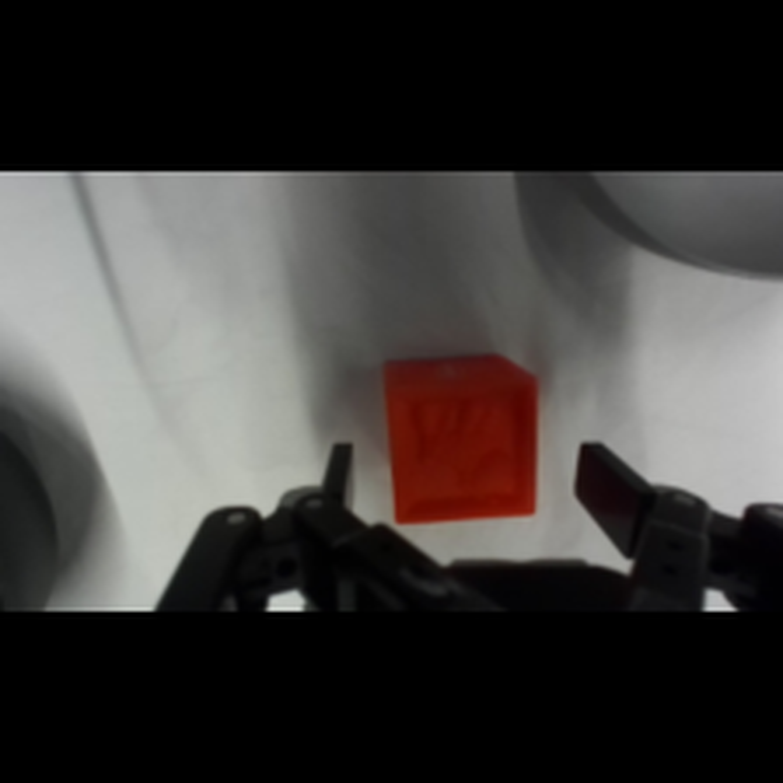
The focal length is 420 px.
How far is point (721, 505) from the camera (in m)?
0.21
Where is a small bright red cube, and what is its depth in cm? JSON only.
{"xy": [463, 435], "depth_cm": 15.5}
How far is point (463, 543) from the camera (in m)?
0.22
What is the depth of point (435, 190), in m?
0.18
